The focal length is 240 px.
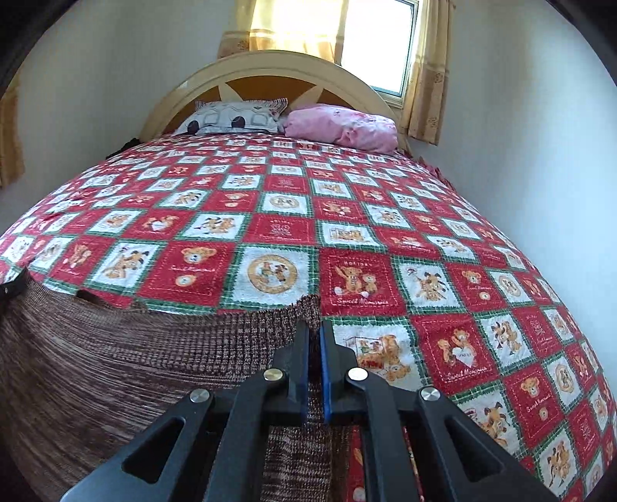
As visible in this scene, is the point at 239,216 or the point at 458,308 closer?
the point at 458,308

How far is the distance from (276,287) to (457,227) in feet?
1.422

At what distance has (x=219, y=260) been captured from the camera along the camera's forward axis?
25.1 cm

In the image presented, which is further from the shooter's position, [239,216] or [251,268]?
[239,216]

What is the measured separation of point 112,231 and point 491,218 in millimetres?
1909

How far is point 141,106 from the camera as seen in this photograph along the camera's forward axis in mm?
1100

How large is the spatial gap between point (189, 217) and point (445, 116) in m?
1.750

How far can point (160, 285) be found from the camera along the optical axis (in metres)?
0.207

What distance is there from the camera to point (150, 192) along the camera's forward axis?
1.280 feet

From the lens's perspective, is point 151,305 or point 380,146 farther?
point 380,146

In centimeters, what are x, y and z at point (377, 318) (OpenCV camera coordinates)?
(6.5, 5.0, 21.5)

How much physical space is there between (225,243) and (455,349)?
0.284 meters

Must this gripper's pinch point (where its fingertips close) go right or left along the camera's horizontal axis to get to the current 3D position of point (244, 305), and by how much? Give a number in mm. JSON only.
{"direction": "left", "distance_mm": 59}

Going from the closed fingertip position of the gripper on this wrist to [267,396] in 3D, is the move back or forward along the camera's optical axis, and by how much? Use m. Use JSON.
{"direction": "back", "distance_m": 0.065}

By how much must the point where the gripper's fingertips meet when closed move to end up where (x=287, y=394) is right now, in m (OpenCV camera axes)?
(-0.008, 0.004, -0.062)

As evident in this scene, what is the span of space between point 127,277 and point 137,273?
0.046 feet

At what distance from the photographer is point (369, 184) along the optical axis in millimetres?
549

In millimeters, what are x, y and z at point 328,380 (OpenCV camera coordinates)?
(7, 38, 73)

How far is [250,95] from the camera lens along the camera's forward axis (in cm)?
116.1

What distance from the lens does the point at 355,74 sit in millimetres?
1175

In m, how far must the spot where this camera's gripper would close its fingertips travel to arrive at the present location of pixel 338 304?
0.098

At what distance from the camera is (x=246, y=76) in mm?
1077

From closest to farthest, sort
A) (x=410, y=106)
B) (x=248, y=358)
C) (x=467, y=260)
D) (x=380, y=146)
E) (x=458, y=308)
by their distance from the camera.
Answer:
(x=248, y=358), (x=458, y=308), (x=467, y=260), (x=380, y=146), (x=410, y=106)

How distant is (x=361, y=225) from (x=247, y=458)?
35.5cm

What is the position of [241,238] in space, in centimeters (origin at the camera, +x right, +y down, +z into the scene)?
(-8.4, -3.4, 28.9)

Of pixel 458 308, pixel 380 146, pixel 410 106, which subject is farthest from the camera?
pixel 410 106

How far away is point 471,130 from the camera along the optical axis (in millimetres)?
1256
